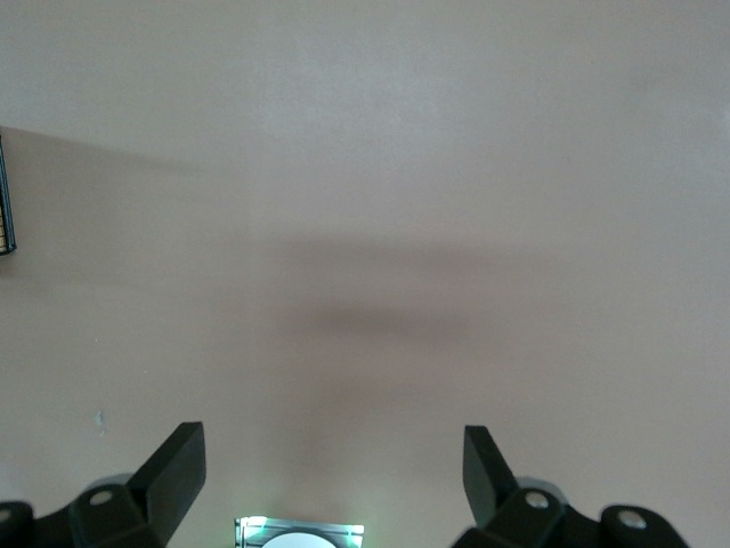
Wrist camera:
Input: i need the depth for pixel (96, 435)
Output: Looks like 64.0 centimetres.
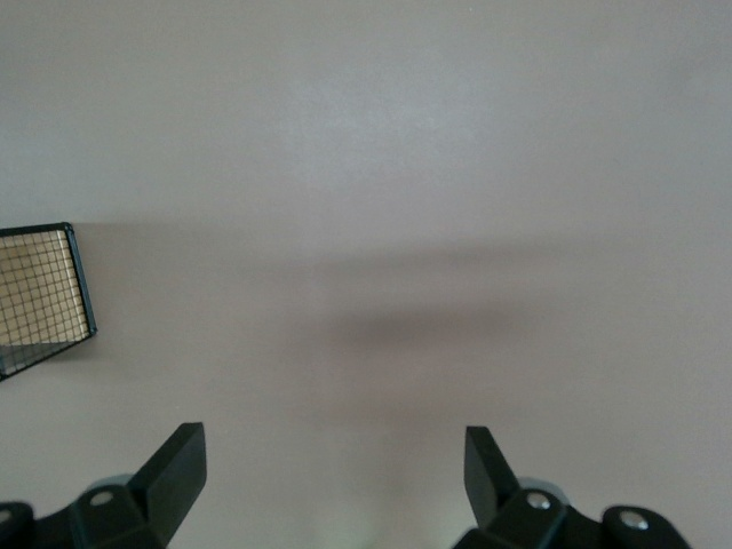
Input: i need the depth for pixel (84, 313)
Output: Looks like 59.6 centimetres.
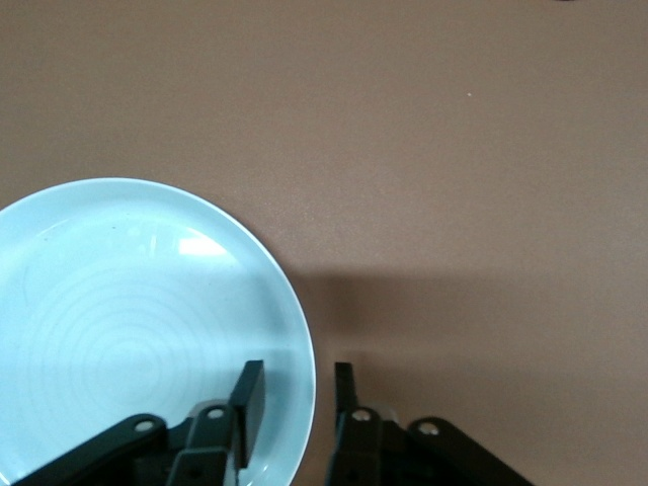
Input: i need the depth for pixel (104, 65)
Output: Looks like 19.8 centimetres.
